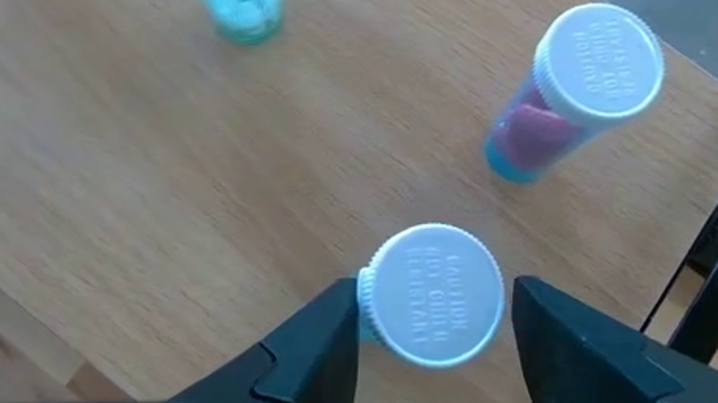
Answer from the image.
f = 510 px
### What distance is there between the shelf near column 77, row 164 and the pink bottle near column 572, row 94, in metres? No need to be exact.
Roughly 0.14 metres

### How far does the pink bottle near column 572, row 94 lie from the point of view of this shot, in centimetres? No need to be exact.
Roughly 10 centimetres

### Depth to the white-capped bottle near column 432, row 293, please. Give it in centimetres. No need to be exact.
Roughly 10 centimetres

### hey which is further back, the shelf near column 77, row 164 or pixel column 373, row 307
The shelf near column 77, row 164

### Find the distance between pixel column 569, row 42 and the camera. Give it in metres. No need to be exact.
Roughly 0.10 metres

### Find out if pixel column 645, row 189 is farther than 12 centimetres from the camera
Yep

